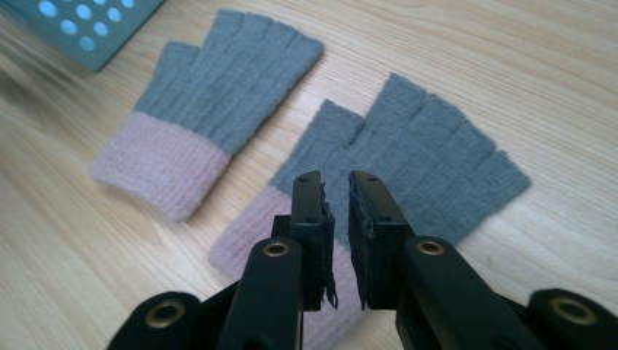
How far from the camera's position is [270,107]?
212 millimetres

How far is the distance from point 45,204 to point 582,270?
32.0cm

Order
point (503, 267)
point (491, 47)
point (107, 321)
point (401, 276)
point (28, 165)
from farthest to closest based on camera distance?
1. point (28, 165)
2. point (491, 47)
3. point (107, 321)
4. point (503, 267)
5. point (401, 276)

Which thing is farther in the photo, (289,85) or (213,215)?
(289,85)

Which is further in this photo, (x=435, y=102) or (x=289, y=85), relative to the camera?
(x=289, y=85)

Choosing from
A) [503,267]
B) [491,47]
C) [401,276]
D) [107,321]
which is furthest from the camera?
[491,47]

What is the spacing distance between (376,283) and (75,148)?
0.807 ft

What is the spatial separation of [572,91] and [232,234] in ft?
0.705

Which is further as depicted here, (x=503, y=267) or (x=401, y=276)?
(x=503, y=267)

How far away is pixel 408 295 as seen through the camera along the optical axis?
0.070 meters

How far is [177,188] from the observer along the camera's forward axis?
0.201 m

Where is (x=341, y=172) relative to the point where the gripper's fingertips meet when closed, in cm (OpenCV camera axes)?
(1.0, -0.8, 7.1)

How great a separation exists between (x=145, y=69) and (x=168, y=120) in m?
0.062

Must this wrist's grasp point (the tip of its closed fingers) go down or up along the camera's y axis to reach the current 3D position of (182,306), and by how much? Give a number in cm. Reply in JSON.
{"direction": "down", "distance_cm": 1.7}

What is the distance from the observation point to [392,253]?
0.074 m

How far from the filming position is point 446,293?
56 millimetres

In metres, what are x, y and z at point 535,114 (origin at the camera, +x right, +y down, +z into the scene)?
(0.131, -0.035, 0.181)

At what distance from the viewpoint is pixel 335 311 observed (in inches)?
6.13

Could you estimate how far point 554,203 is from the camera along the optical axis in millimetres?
164

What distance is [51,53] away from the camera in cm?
26.8

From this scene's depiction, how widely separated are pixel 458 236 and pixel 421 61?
11.5 cm

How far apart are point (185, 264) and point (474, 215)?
162 millimetres

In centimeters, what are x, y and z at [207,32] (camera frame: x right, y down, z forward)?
(-7.9, -11.1, 24.7)

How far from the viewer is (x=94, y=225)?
204mm

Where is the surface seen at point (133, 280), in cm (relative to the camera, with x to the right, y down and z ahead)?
(-10.4, 6.3, 18.7)

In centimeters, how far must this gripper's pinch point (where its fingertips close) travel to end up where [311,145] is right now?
8.5

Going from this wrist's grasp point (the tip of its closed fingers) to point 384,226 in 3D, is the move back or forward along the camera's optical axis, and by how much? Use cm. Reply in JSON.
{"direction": "back", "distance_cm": 3.9}
